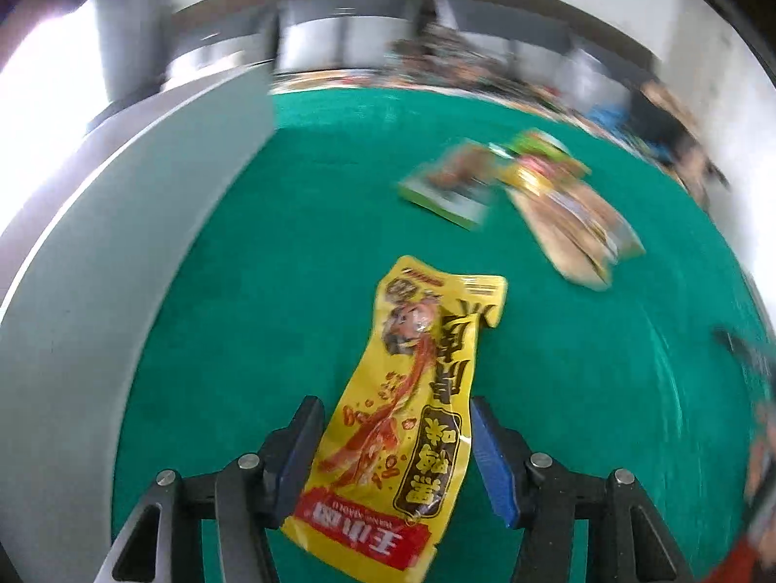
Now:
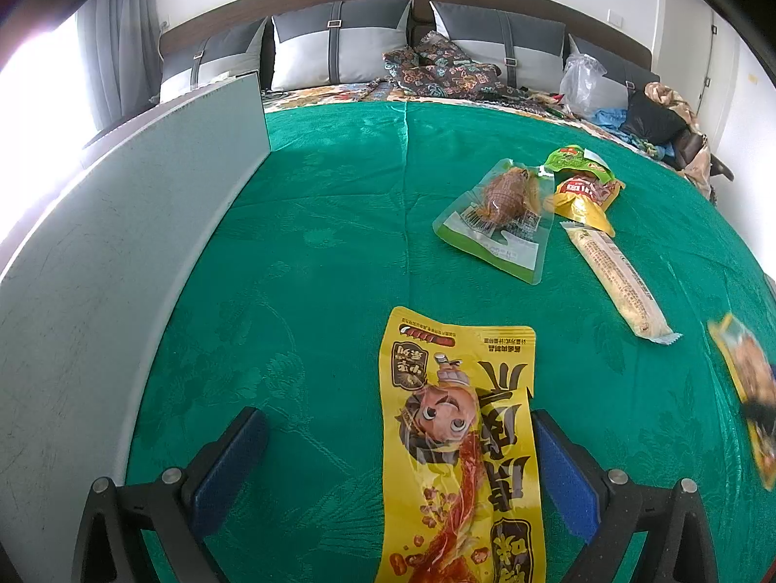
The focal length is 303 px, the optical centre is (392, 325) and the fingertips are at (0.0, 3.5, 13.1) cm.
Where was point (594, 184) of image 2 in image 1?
[551, 163]
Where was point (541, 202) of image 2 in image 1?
[495, 174]
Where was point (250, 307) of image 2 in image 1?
[253, 239]
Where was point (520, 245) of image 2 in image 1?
[465, 202]
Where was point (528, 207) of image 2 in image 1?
[477, 175]
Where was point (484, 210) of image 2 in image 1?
[438, 176]
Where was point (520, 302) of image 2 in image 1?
[460, 244]
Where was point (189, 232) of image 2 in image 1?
[206, 190]
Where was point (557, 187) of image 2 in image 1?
[515, 165]
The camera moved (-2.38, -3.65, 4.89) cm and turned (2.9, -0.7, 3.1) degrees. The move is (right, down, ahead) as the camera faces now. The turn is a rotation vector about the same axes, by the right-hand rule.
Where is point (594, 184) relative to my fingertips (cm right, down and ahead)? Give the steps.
In image 1: (551, 163)
Lens distortion: too large to triangulate
Depth by eye ≈ 20.0 cm
Right of the camera ≈ 17.7 cm
Down from the camera ≈ -12.4 cm
From the fingertips = (right, down, depth) - fingertips = (17.7, -12.4, 20.0) - (0.0, 3.5, 13.1) = (17.7, -15.9, 6.9) cm
Would closing now pinch that exact spot? no
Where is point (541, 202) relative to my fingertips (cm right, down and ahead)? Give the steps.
In image 1: (495, 174)
Lens distortion: too large to triangulate
Depth by eye ≈ 18.2 cm
Right of the camera ≈ 10.5 cm
Down from the camera ≈ -8.7 cm
From the fingertips = (right, down, depth) - fingertips = (10.5, -8.7, 18.2) - (0.0, 3.5, 13.1) = (10.5, -12.2, 5.1) cm
Would closing now pinch that exact spot? no
